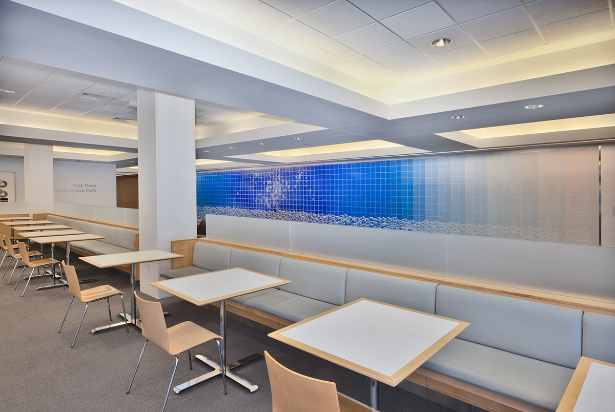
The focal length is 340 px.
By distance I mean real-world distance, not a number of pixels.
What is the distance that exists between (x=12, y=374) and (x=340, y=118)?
392cm

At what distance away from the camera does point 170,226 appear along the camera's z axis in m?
4.59

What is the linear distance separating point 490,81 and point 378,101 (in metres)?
1.20

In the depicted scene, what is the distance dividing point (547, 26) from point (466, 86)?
96cm

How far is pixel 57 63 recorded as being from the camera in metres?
2.60

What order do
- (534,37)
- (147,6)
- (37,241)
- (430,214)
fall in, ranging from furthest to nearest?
(430,214)
(37,241)
(534,37)
(147,6)

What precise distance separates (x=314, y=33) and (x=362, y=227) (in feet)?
6.08

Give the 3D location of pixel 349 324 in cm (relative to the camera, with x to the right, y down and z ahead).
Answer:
(25, 69, 196)

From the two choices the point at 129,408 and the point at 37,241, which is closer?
the point at 129,408

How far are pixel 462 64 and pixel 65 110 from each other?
6.75 metres

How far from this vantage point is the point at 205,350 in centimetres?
296

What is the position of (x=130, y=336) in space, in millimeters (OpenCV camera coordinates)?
(-1725, 1279, 3301)

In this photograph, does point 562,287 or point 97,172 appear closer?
point 562,287

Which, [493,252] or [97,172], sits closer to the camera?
[493,252]

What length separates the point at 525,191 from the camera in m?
5.83

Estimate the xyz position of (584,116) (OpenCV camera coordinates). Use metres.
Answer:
(3.21, -1.04, 3.92)

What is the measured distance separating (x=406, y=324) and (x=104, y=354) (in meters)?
2.58

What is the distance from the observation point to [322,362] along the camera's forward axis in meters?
2.78

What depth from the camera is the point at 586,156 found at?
17.4 feet

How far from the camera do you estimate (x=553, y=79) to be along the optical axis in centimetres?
312

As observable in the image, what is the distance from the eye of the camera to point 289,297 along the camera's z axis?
3.30m

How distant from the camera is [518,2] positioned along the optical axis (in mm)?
2510

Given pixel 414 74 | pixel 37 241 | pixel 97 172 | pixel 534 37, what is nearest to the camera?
pixel 534 37
